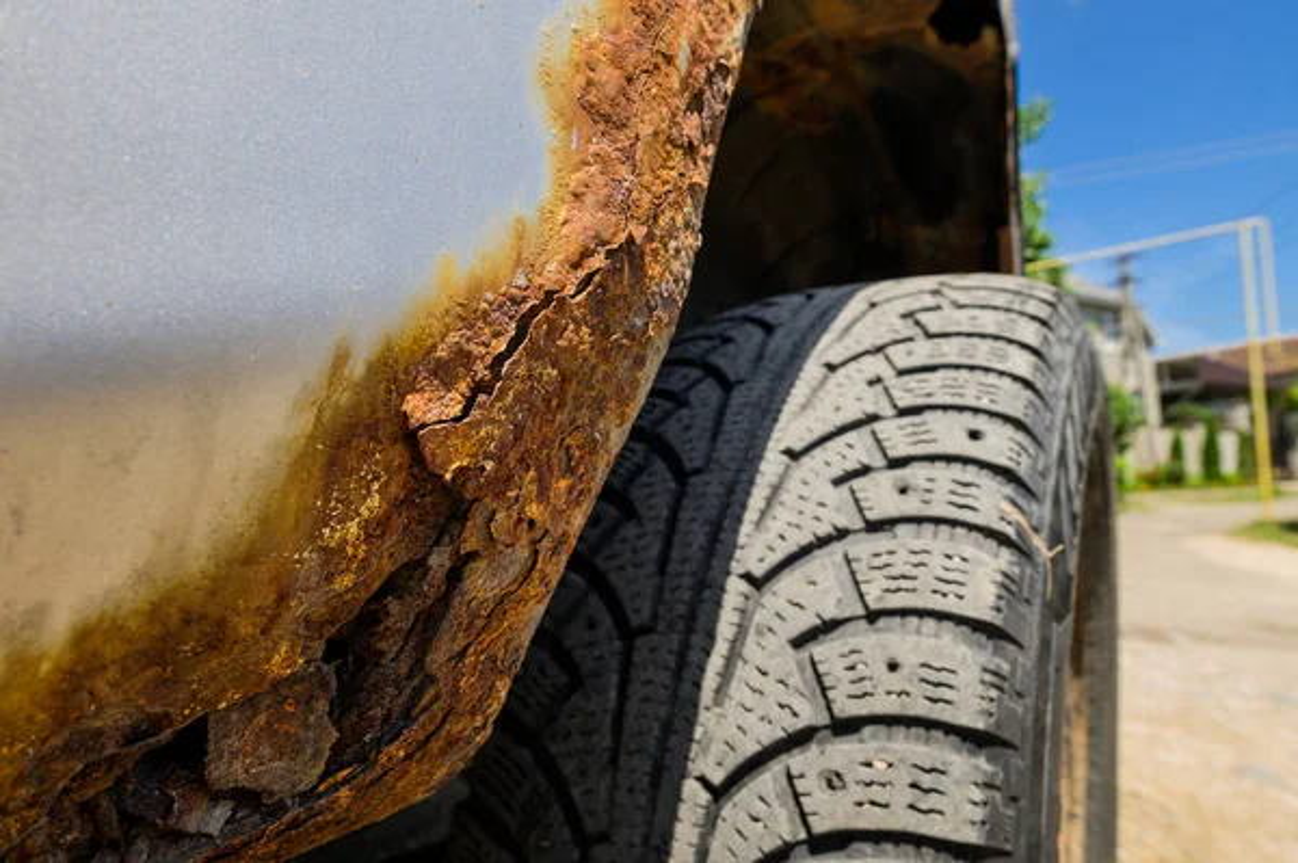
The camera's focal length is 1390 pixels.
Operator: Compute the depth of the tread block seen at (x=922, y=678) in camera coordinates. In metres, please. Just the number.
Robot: 0.291
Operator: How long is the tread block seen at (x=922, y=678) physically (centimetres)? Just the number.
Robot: 4.5
